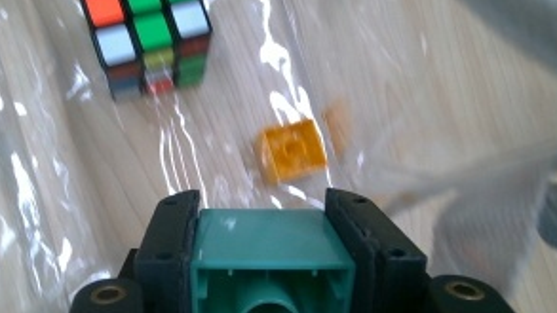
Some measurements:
Operator: Sorting items by how far they are from the camera, closest first, does the colour cube at (143, 23) come after the teal brick at (268, 298)?
Robot: Yes.
Operator: Of the two ends of the x-interval covering the teal brick at (268, 298) and the colour cube at (143, 23), which, right or left, is set by the colour cube at (143, 23)?
Robot: Left.
Operator: From the camera's view, which of right or left makes the statement 'the teal brick at (268, 298) lies to the ___ of the colour cube at (143, 23)' true?
Robot: Right.
Operator: Would a student be correct in claiming the camera is closer to the small orange brick at (291, 148) than to the teal brick at (268, 298)?
Robot: No.
